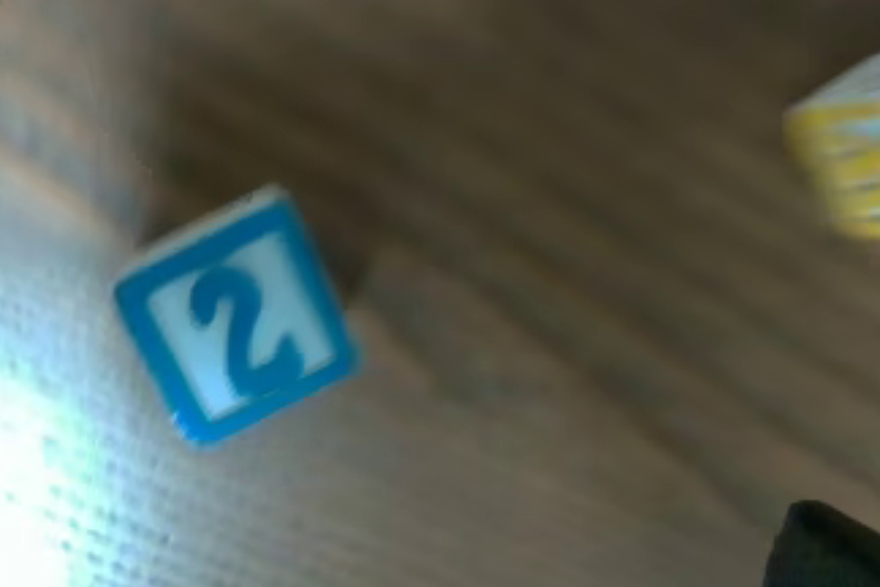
1. Shift needed to aim at the block at 229,311, excluding any forward motion?
left by 2 cm and up by 0 cm
2. After a 7 cm push forward along its pointing axis, is the end effector still shy of the block at 229,311? True or false?
false
